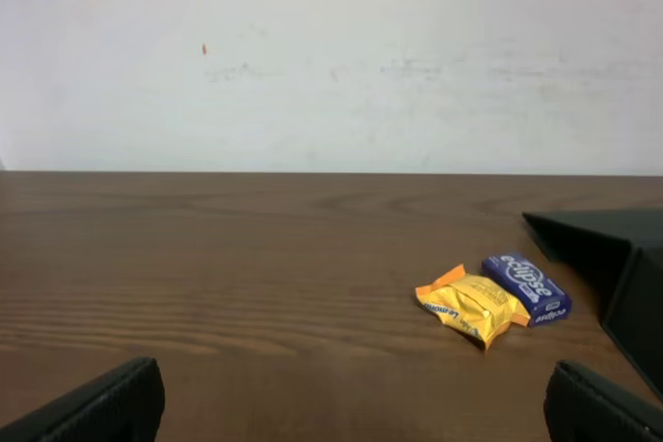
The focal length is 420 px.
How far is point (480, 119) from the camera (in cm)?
57.4
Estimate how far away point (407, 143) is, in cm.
59.5
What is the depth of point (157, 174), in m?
0.612
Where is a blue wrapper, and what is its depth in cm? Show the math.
Location: (511, 271)
Opposite edges: (500, 255), (556, 319)
Size in the image = √((556 - 500)² + (319 - 255)²) = 85 px
Actual size ≈ 7.2 cm
Distance = focal length × actual size / size in the image = 420 × 7.2 / 85 = 35.6 cm
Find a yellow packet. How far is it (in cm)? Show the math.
Location: (469, 302)
Opposite edges: (455, 328), (490, 280)
Size in the image = √((490 - 455)² + (328 - 280)²) = 59 px
Actual size ≈ 5.0 cm
Distance = focal length × actual size / size in the image = 420 × 5.0 / 59 = 35.6 cm
